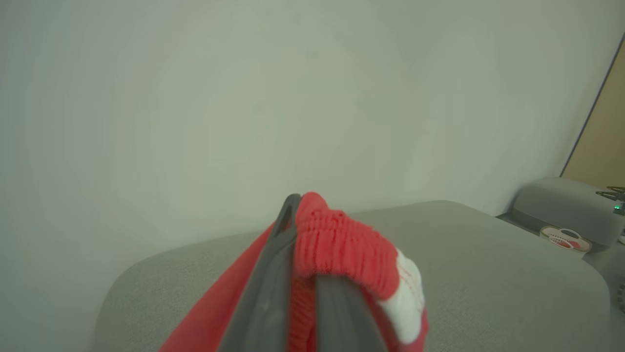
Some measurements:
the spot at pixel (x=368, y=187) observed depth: 0.684 m.
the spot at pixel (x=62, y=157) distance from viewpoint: 0.345 m.
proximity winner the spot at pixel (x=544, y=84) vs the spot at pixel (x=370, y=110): The spot at pixel (x=370, y=110).
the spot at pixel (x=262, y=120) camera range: 0.464 m.
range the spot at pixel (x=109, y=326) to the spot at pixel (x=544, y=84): 1.408 m.
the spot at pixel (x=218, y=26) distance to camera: 0.367 m.
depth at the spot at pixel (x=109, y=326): 0.279 m.
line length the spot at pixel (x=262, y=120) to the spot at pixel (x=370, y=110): 0.264 m.
